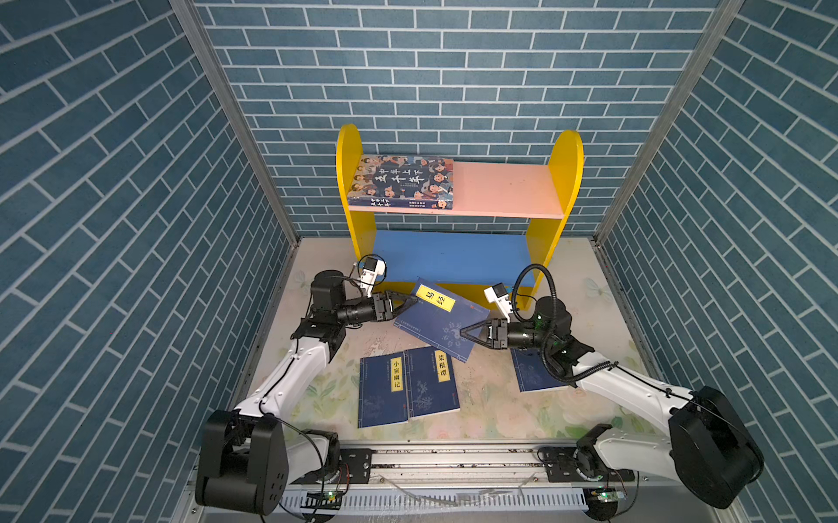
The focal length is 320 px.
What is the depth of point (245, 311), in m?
0.973
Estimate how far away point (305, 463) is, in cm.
57.5
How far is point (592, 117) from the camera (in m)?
0.929
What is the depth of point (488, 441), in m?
0.803
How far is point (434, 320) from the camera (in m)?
0.741
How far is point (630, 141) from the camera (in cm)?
98.6
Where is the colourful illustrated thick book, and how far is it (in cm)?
(376, 181), 75.7 cm
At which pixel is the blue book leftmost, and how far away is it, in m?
(382, 395), 0.852 m
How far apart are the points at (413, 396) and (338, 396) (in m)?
0.203
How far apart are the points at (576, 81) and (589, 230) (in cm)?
59.6
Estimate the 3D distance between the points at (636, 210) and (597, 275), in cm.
25.1
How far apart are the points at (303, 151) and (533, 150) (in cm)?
72.3
